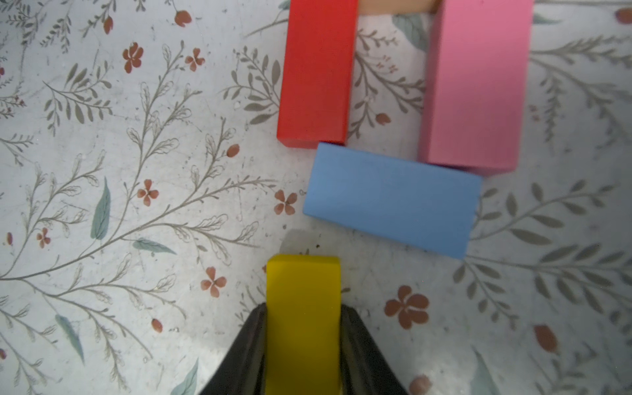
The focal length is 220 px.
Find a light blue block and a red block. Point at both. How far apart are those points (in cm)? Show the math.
Light blue block: pixel (409, 202), depth: about 8.1 cm
Red block: pixel (321, 29), depth: about 9.2 cm
Difference across the image: about 7.4 cm
Depth difference = 9.2 - 8.1 = 1.1 cm
Distance = sqrt(difference across the image^2 + depth difference^2) = sqrt(7.4^2 + 1.1^2) = 7.5 cm
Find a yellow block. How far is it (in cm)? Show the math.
Pixel: (303, 302)
Edges: (266, 324), (339, 325)
Span in pixels = sqrt((339 - 266)^2 + (325 - 324)^2) = 73 px
Actual span: about 2.8 cm
Depth = focal length * actual span / span in pixels = 220 * 2.8 / 73 = 8.4 cm
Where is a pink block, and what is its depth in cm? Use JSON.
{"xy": [481, 30], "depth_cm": 7.9}
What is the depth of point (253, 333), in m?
0.076
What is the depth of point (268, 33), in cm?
11.5
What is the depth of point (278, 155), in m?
0.110
